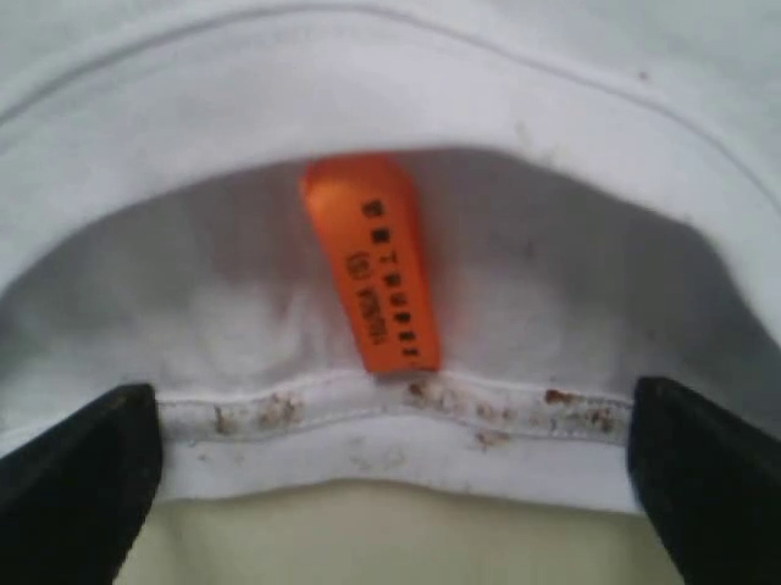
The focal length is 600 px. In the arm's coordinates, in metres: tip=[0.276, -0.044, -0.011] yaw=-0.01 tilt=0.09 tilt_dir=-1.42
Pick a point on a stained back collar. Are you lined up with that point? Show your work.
Stained back collar: pixel (403, 416)
Going straight down, the gripper lands at: (396, 417)
Gap right in the image ≈ 0.001 m
Gap up in the image ≈ 0.000 m
Image right, in the arm's axes = (cos(yaw), sin(yaw)) = (cos(-0.01), sin(-0.01)) = (1.000, -0.010)
Image up, in the arm's axes = (-sin(yaw), cos(yaw)) = (0.010, 1.000)
Move = gap right × image right + gap up × image up = 0.001 × (1.000, -0.010) + 0.000 × (0.010, 1.000) = (0.001, 0.000) m
New position = tip + move = (0.276, -0.044) + (0.001, 0.000) = (0.277, -0.044) m
Distance to move = √(0.001² + 0.000²) = 0.001 m
Lined up (within 0.02 m)? 0.001 < 0.02, so yes
